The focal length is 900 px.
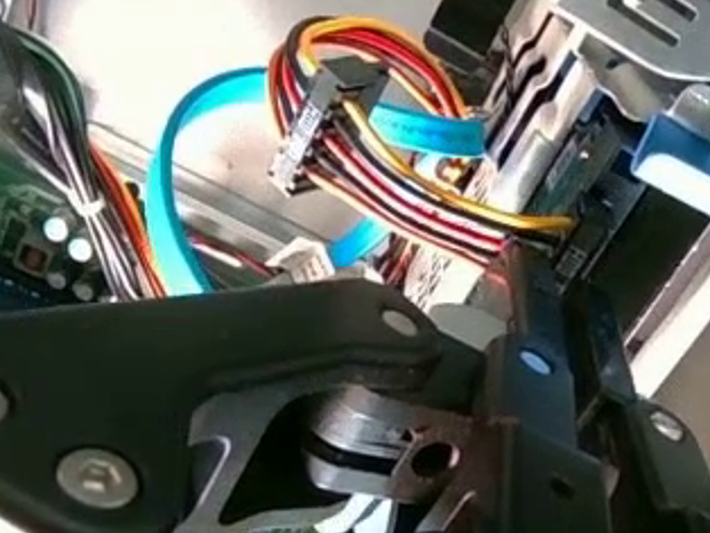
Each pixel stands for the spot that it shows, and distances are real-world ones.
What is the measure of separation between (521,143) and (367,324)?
73 mm

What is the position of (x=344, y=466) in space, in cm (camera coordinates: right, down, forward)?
(-0.1, 2.5, 11.2)

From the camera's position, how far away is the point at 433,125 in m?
0.187

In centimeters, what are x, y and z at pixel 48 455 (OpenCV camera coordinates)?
(-2.4, 1.5, 7.3)

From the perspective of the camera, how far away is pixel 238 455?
0.098 meters

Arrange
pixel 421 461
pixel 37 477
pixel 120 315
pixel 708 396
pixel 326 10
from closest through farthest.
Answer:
1. pixel 37 477
2. pixel 120 315
3. pixel 421 461
4. pixel 708 396
5. pixel 326 10

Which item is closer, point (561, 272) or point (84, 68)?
point (561, 272)

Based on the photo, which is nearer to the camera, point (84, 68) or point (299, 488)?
point (299, 488)

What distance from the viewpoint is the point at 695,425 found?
25.4 cm

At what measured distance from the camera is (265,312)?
0.102 m

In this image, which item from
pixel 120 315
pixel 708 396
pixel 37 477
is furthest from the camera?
pixel 708 396

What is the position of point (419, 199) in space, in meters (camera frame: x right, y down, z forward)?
(0.011, -0.011, 0.152)

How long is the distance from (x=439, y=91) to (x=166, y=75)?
141 millimetres

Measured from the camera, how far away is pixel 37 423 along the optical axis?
2.99 inches

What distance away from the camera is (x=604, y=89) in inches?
5.89

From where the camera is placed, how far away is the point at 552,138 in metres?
0.159

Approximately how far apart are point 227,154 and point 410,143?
141 mm

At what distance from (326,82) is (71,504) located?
9.5 centimetres

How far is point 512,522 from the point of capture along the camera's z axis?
0.081 m

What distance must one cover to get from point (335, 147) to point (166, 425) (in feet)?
0.258

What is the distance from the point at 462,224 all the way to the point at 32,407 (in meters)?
0.090

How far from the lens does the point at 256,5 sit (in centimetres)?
29.7
